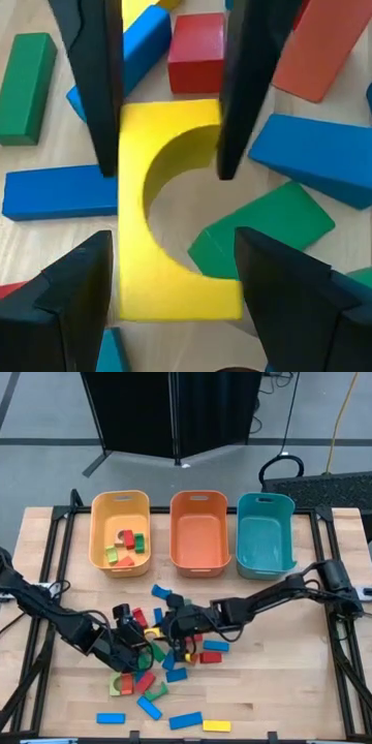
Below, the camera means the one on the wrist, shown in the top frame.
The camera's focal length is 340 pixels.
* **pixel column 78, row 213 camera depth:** 16.6 cm
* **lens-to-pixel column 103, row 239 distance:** 9.2 cm
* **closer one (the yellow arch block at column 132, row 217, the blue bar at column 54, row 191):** The yellow arch block
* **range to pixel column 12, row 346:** 4.0 cm
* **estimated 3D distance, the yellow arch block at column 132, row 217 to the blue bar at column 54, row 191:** 9.8 cm
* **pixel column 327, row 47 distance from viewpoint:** 18.1 cm
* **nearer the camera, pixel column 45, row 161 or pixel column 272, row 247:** Pixel column 272, row 247
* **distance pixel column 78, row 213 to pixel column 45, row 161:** 4.2 cm
